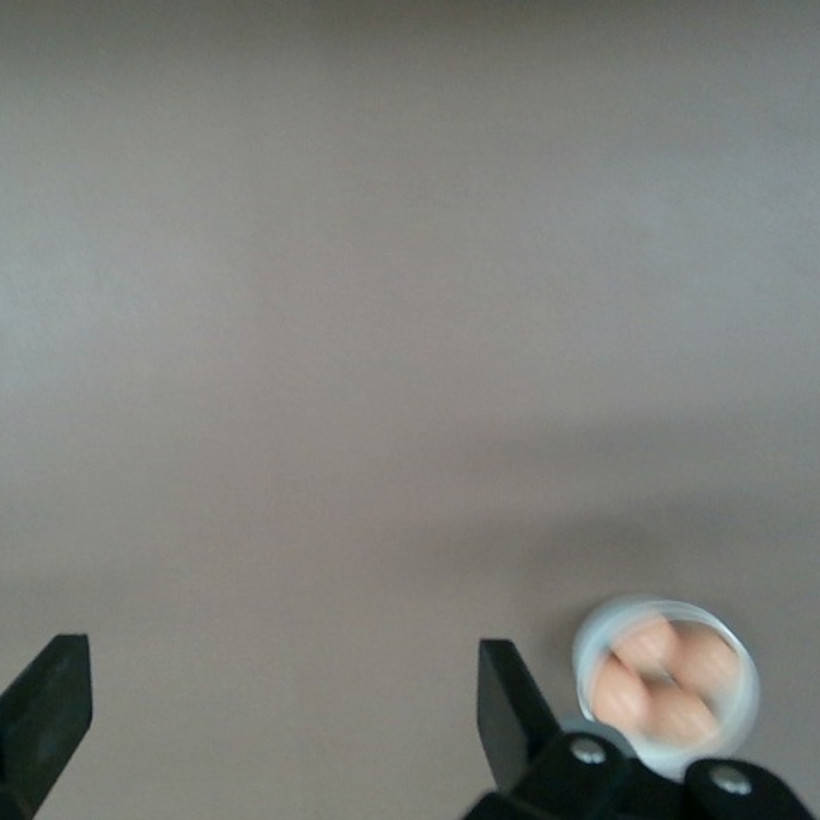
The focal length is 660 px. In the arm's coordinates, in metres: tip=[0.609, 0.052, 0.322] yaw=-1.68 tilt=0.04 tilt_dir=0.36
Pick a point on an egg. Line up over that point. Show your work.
Egg: at (620, 692)
Where the gripper would land: (322, 456)
Gap right in the picture ~ 0.210 m
Gap up in the picture ~ -0.164 m
Picture right, in the arm's axes = (cos(yaw), sin(yaw)) = (cos(-1.68), sin(-1.68)) = (-0.109, -0.994)
Picture up, in the arm's axes = (-sin(yaw), cos(yaw)) = (0.994, -0.109)
Move = gap right * picture right + gap up * picture up = 0.210 * (-0.109, -0.994) + (-0.164) * (0.994, -0.109) = (-0.186, -0.191) m
New position = tip + move = (0.609, 0.052) + (-0.186, -0.191) = (0.423, -0.139) m
Length of the move = sqrt((-0.186)**2 + (-0.191)**2) = 0.267 m
Lined up before the move (within 0.02 m)? 0.267 >= 0.02, so no
